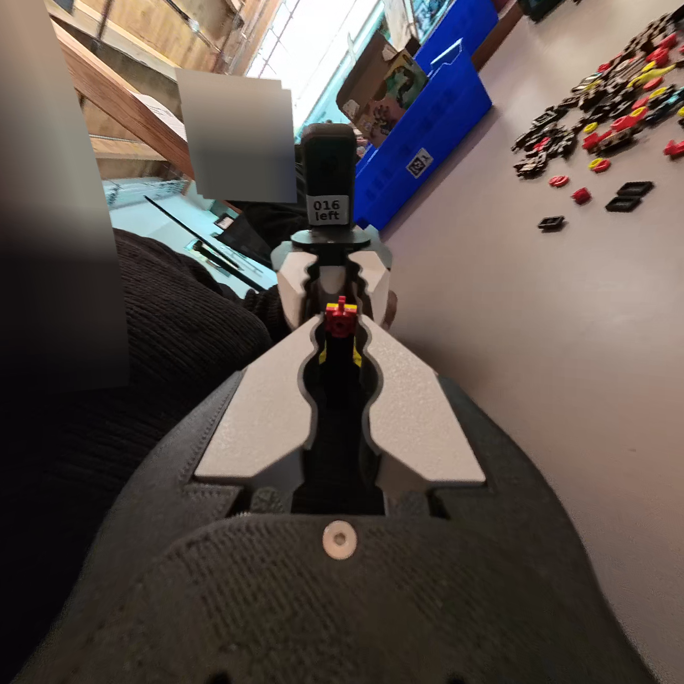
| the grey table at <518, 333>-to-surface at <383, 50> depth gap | 35.7 cm |
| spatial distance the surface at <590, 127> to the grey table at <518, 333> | 20.1 cm |
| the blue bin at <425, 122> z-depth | 47.5 cm |
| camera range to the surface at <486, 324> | 21.6 cm |
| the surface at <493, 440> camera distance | 7.2 cm |
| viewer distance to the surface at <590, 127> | 23.8 cm |
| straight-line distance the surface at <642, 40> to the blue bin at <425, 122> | 28.5 cm |
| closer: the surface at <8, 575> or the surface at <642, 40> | The surface at <8, 575> |
